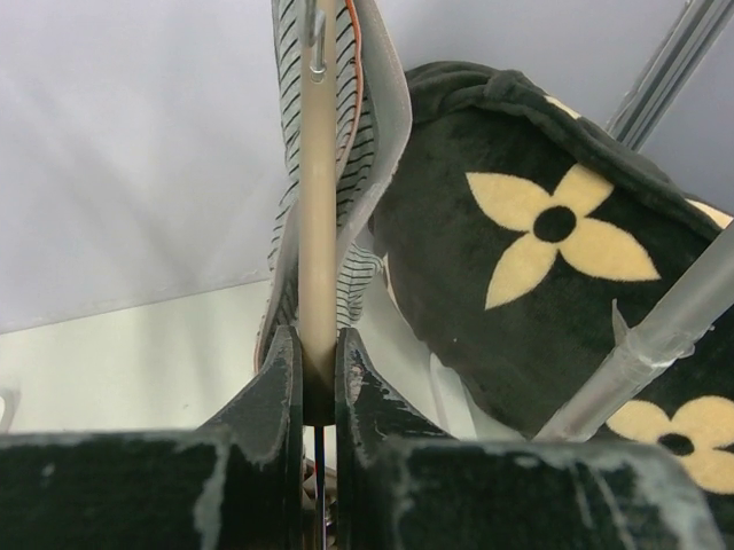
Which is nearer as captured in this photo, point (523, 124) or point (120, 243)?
point (523, 124)

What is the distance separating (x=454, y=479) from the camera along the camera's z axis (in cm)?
3.4

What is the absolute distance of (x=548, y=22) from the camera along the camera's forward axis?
0.532 m

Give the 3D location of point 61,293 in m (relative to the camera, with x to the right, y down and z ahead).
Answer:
(-0.367, 0.023, 0.566)

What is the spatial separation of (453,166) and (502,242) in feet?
0.272

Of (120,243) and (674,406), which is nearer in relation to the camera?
(674,406)

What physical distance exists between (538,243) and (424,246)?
11.2 centimetres

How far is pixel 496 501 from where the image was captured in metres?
0.033

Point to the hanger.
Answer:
(318, 229)

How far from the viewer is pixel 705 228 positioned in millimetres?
397

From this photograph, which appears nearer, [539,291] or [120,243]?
[539,291]

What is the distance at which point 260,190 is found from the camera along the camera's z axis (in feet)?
1.845

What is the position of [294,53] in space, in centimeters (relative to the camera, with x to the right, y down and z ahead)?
(-2.2, -6.7, 14.8)

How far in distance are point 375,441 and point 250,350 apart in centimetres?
56.2

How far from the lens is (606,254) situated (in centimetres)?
41.3

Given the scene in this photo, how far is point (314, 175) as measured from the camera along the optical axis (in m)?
0.136

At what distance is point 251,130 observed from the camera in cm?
49.8

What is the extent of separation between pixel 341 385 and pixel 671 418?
40.8 centimetres
